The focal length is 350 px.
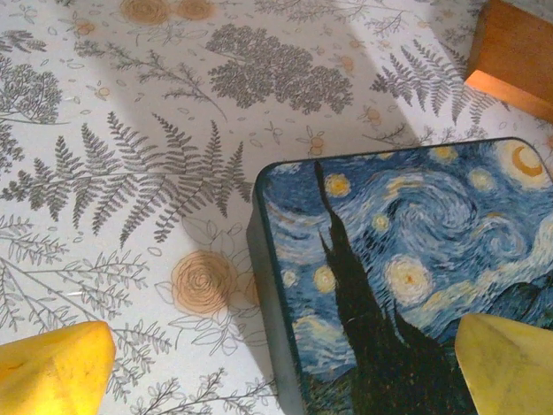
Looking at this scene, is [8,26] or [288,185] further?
[8,26]

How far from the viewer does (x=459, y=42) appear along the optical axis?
0.35 meters

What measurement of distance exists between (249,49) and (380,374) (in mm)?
266

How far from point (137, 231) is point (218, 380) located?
0.10 m

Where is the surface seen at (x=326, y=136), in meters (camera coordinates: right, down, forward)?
(0.039, -0.056, 0.275)

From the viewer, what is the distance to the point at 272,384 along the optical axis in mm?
199

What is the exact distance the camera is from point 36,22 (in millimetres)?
268

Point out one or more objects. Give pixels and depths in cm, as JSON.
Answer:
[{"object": "orange wooden block", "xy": [518, 54], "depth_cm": 33.3}]

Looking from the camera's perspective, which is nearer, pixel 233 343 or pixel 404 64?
pixel 233 343

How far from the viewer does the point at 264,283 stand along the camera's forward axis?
0.577 feet

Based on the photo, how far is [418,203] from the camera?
17.5cm

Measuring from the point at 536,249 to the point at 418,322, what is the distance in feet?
0.27

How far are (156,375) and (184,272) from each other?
0.196ft

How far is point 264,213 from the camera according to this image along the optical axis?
15.8 centimetres

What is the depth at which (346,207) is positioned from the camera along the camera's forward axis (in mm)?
167

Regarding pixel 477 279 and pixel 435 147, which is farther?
pixel 435 147

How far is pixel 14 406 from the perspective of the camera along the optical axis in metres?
0.06

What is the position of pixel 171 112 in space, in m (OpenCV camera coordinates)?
(-0.079, -0.071, 0.258)
